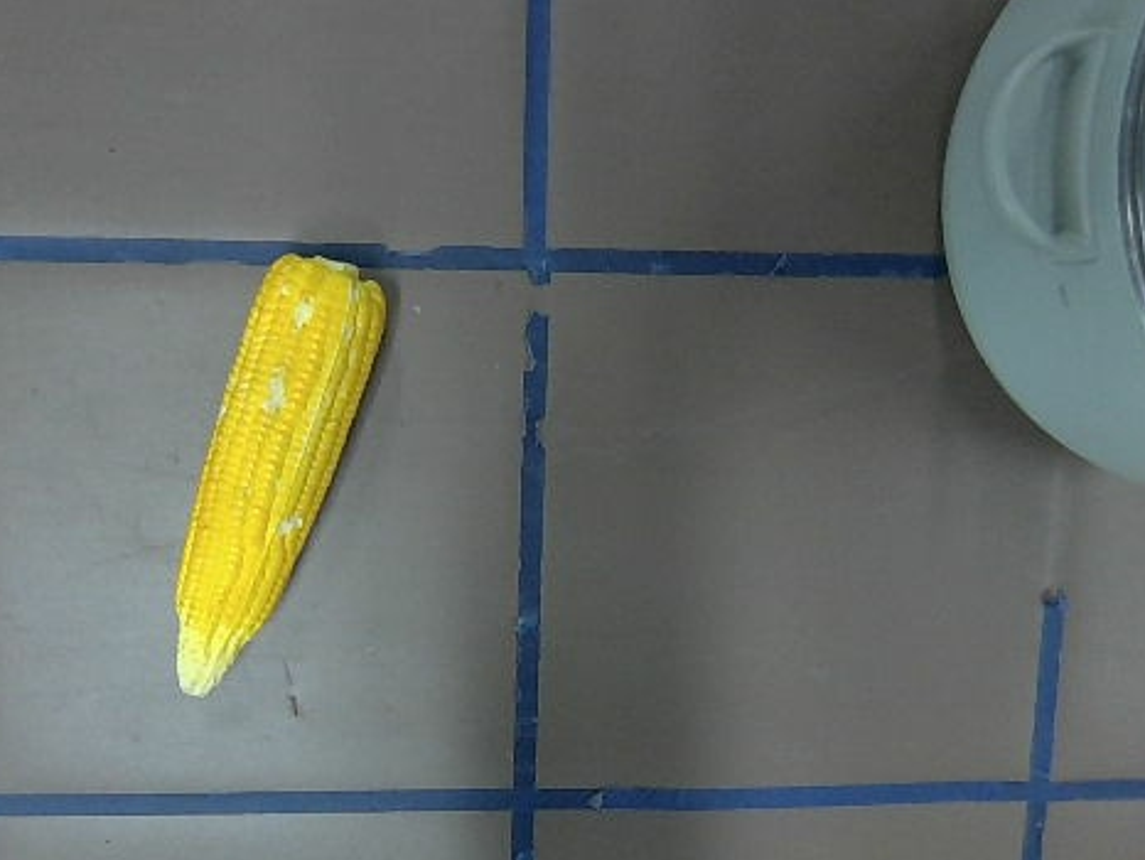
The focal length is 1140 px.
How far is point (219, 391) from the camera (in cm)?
47.9
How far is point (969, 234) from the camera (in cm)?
45.2
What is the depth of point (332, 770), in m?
0.505
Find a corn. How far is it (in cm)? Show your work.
Pixel: (315, 328)
Endpoints: (193, 695), (336, 263)
Size in pixels = √((336 - 193)² + (695 - 263)²) = 455 px
Actual size ≈ 18.5 cm
Depth = focal length × actual size / size in pixels = 1140 × 18.5 / 455 = 46.4 cm
